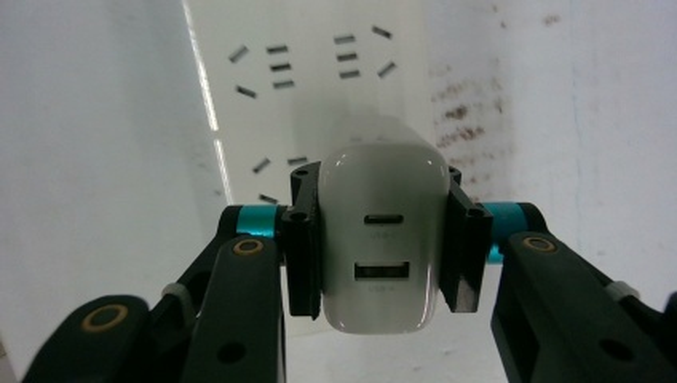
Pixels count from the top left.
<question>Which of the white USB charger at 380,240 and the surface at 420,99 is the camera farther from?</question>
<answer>the surface at 420,99</answer>
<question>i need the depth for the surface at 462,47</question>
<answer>16.0cm</answer>
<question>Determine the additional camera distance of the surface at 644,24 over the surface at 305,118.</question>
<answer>3.1cm</answer>
